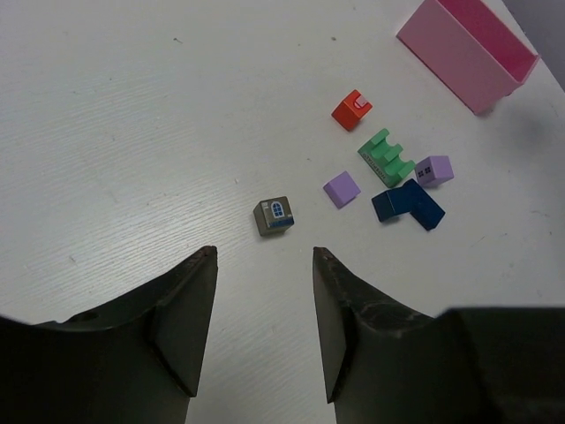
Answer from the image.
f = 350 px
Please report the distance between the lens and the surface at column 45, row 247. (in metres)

0.29 metres.

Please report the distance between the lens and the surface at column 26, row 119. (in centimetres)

32 centimetres.

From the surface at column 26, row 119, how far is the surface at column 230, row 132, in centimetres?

19 centimetres.

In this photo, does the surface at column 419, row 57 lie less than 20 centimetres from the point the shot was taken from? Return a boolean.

False

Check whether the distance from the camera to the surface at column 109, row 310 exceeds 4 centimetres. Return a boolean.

True

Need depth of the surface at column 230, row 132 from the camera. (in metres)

0.38 metres.

